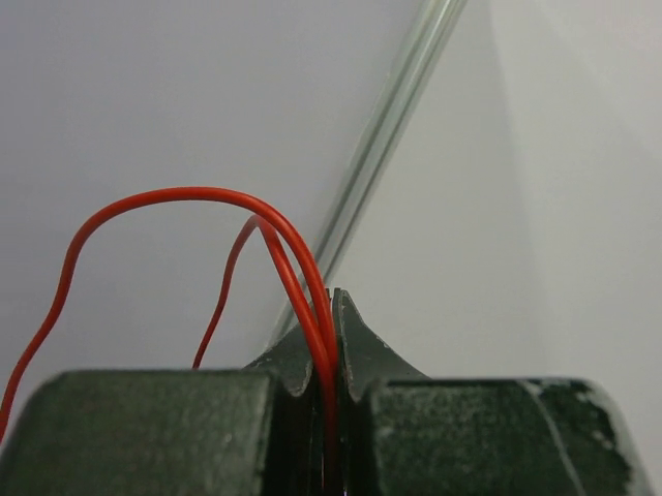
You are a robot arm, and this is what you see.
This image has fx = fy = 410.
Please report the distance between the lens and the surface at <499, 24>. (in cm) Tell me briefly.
Roughly 41.6 cm.
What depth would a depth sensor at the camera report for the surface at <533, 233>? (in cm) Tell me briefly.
38.9 cm, roughly.
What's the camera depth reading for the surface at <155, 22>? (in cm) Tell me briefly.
Roughly 27.1 cm from the viewpoint.
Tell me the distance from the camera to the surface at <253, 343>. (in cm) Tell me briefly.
It's about 52.0 cm away.
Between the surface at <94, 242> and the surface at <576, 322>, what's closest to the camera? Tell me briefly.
The surface at <94, 242> is closer.
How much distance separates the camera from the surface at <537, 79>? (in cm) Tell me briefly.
39.3 cm.
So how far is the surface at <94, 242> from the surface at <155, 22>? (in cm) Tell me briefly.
Approximately 16.7 cm.
